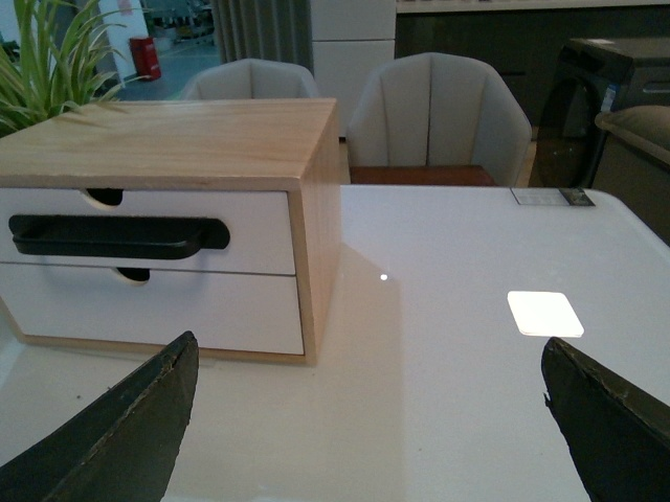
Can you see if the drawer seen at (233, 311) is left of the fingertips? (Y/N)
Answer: Y
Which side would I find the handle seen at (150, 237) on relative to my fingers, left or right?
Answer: Left, judging by the image.
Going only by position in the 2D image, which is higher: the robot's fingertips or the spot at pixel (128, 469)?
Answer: In the 2D image, the robot's fingertips appear higher than the spot at pixel (128, 469).
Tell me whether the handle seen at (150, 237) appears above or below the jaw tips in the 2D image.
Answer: The handle seen at (150, 237) appears above the jaw tips in the 2D image.
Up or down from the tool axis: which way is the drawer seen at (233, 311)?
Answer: The gripper should go down.
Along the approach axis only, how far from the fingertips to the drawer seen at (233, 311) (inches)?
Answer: The drawer seen at (233, 311) is 9.8 inches ahead.
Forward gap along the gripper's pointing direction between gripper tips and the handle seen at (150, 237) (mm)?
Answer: About 224 millimeters along the axis.
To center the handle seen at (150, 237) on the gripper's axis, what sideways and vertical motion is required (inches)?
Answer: It's 6.3 inches left and 3.4 inches down.
